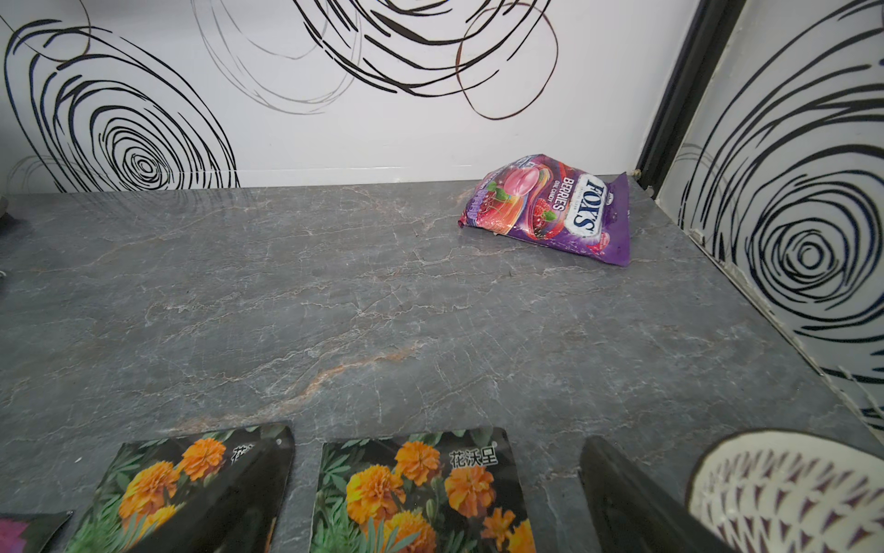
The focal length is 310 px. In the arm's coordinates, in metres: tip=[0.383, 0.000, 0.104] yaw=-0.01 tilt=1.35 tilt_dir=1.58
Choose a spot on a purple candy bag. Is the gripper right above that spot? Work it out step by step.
Purple candy bag: at (550, 205)
Where the gripper would land: (445, 539)
Gap right in the picture ≈ 0.115 m
Gap up in the picture ≈ 0.251 m
Picture right, in the arm's axes = (cos(yaw), sin(yaw)) = (cos(-0.01), sin(-0.01)) = (1.000, -0.010)
Picture up, in the arm's axes = (-sin(yaw), cos(yaw)) = (0.010, 1.000)
Move = gap right × picture right + gap up × picture up = 0.115 × (1.000, -0.010) + 0.251 × (0.010, 1.000) = (0.118, 0.250) m
Goal = tip + move = (0.383, 0.000) + (0.118, 0.250) = (0.501, 0.250) m
Distance to move = √(0.118² + 0.250²) = 0.276 m
Lined up (within 0.02 m)? 0.276 ≥ 0.02, so no
